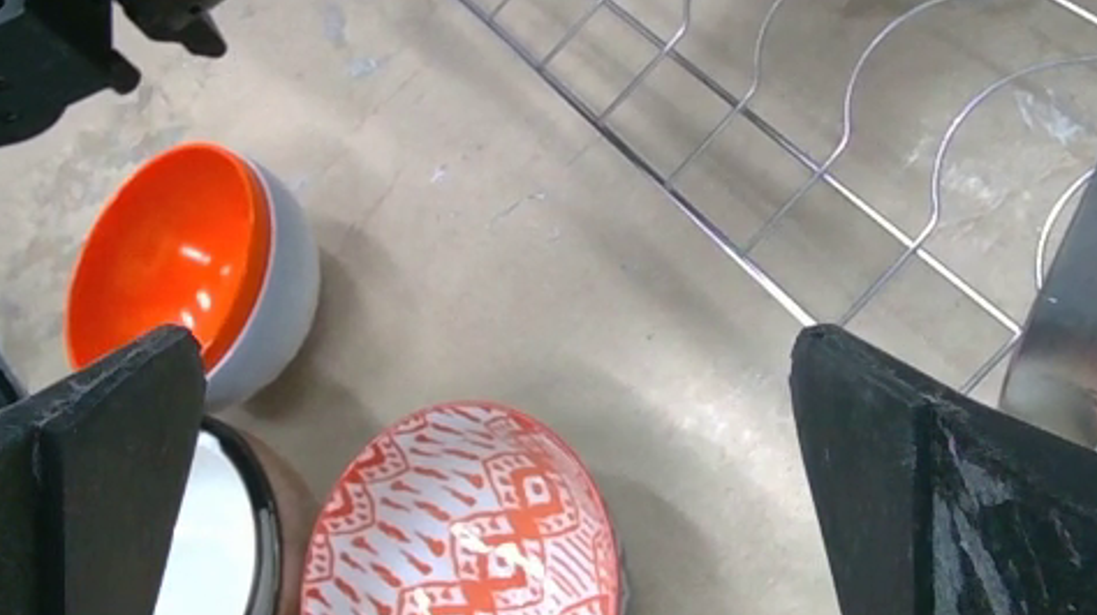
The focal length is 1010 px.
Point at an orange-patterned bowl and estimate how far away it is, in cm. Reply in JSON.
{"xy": [464, 576], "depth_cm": 35.8}
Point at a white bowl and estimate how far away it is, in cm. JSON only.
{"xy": [274, 334], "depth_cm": 39.8}
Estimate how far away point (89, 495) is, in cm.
10.9
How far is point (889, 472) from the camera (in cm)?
11.2
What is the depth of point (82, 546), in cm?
10.7
